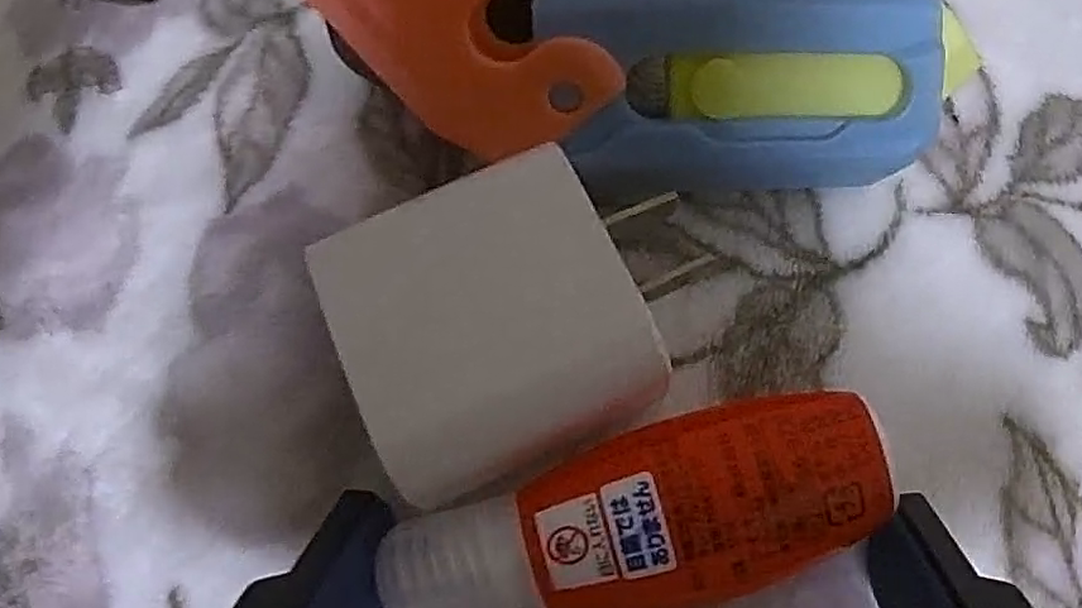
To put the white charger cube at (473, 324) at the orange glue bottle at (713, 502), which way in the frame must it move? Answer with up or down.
Down.
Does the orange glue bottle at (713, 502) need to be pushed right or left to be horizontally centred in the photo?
Left.
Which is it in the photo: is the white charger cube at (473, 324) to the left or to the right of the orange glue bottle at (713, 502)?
Left.
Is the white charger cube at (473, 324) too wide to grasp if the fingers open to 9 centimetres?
Nope.
